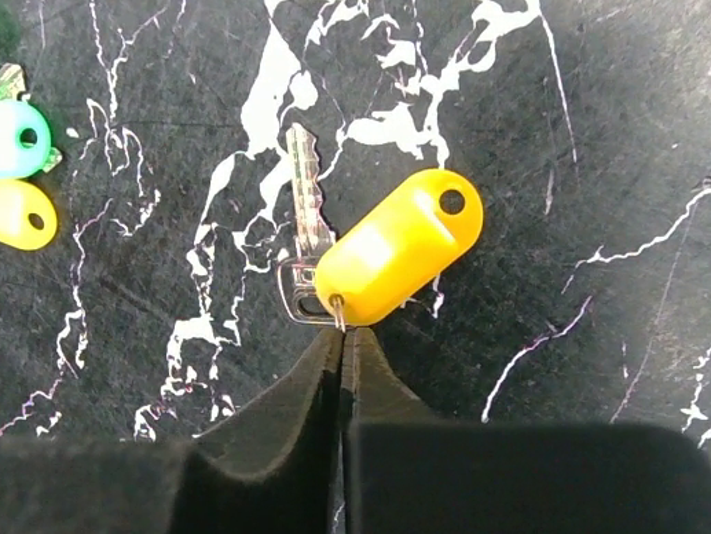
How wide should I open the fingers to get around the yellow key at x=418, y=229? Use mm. roughly 21mm
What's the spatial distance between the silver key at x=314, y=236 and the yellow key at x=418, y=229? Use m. Approximately 0.031m.
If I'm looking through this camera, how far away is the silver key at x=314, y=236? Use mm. Estimated at 155mm.
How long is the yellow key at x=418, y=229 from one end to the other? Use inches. close to 1.8in
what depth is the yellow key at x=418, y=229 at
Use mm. 137mm.
